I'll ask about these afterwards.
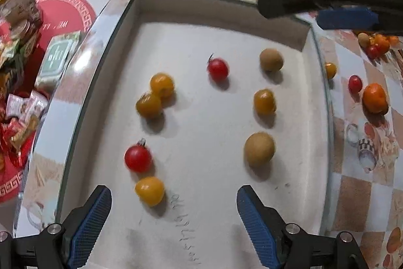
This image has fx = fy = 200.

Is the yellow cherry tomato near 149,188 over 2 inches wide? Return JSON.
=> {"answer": false}
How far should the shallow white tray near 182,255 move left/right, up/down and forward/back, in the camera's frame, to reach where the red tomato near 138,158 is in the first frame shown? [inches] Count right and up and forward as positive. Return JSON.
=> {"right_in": -1.3, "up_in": 3.2, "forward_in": 0.2}
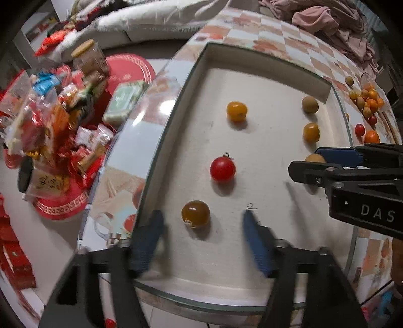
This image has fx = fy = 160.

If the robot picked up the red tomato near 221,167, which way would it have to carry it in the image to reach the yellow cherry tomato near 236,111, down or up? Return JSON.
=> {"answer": "up"}
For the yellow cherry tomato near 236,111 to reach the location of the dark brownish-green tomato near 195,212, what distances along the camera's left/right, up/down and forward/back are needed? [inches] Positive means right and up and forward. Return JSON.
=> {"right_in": -1.6, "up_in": -3.5, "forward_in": -1.3}
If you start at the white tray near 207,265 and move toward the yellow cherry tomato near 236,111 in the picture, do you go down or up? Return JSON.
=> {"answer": "up"}
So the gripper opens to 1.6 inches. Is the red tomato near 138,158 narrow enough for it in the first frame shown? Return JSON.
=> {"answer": true}
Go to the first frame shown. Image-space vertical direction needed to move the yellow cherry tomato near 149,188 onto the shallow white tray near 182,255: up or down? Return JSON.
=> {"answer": "down"}
